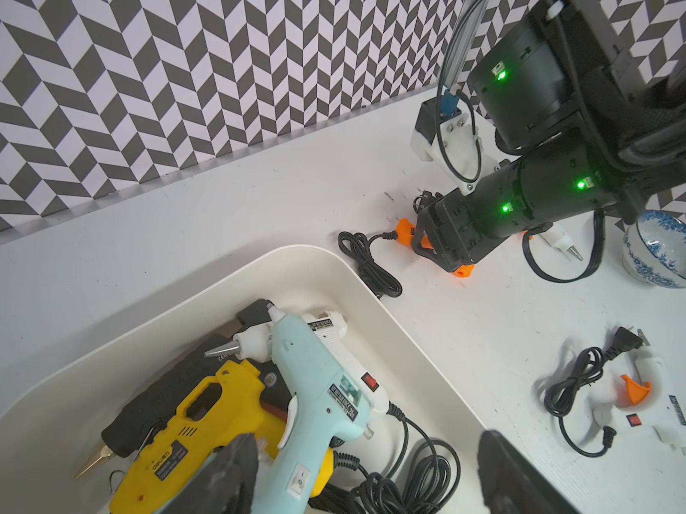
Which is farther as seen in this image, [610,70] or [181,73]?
[181,73]

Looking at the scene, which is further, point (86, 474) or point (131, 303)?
point (131, 303)

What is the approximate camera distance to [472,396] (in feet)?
0.953

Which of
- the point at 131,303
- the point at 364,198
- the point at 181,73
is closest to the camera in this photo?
the point at 131,303

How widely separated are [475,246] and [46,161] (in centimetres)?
43.7

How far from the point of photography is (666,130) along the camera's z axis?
14.4cm

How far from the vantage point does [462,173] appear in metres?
0.270

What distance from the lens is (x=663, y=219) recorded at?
0.420 meters

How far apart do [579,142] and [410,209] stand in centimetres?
23.8

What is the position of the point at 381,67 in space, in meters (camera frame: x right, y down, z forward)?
(0.068, -0.308, 0.516)

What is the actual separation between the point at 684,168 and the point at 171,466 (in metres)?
0.340

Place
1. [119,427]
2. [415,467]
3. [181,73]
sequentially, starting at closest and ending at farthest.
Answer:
1. [119,427]
2. [415,467]
3. [181,73]

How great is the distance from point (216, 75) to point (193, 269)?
0.721 feet

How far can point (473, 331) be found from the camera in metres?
0.330

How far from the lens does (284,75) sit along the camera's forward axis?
411 millimetres

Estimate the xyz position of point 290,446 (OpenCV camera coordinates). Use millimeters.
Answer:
(-32, 107, 169)

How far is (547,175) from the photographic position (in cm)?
20.1

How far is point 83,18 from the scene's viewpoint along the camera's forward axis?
260mm

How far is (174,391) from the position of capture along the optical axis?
21.9 centimetres

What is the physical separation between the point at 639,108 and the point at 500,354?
0.804 feet

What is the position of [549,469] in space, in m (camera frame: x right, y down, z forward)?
(0.201, 0.194, 0.266)

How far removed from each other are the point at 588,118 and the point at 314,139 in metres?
0.358

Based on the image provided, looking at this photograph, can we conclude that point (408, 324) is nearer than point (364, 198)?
Yes
